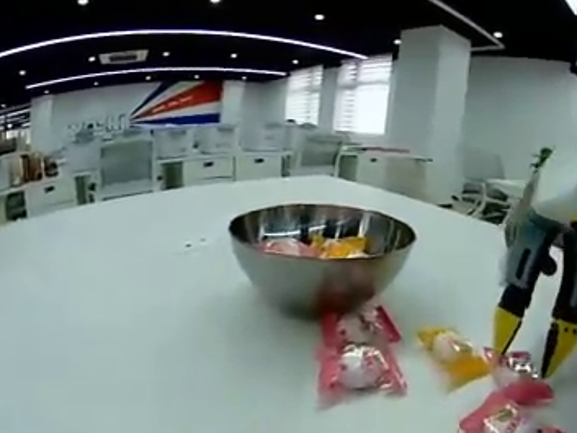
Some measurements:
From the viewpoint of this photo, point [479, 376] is 0.8 feet away.
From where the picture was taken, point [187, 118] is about 23.8 feet away.
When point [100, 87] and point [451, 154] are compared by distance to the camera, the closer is point [451, 154].
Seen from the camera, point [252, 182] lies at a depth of 4.0 feet.
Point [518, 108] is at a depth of 13.1 feet.
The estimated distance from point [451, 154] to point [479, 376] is 14.8 feet.
